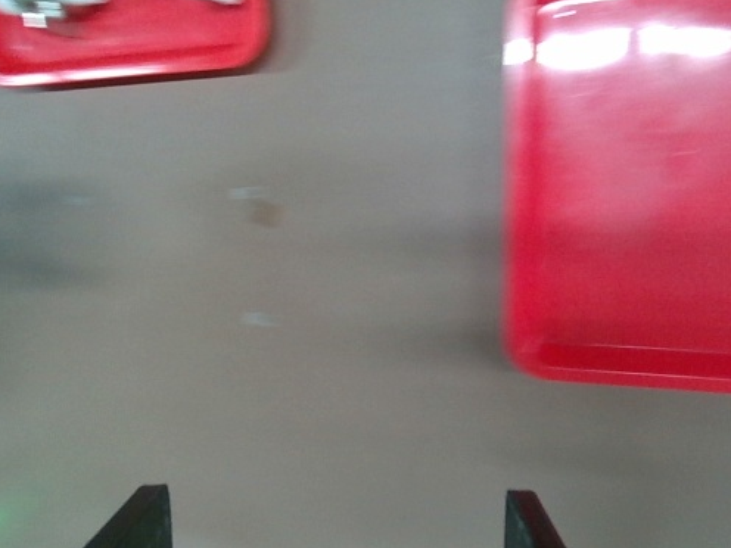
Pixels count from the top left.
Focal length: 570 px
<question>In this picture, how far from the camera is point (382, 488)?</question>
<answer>60.4 centimeters</answer>
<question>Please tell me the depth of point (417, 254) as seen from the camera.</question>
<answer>52.7 centimeters</answer>
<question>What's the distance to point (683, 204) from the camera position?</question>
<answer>44.8 centimeters</answer>
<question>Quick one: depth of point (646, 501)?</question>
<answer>51.6 centimeters</answer>
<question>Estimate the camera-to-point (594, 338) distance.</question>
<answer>49.5 centimeters</answer>
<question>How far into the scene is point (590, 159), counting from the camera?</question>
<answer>46.2 centimeters</answer>
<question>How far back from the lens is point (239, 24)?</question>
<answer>52.1 centimeters</answer>
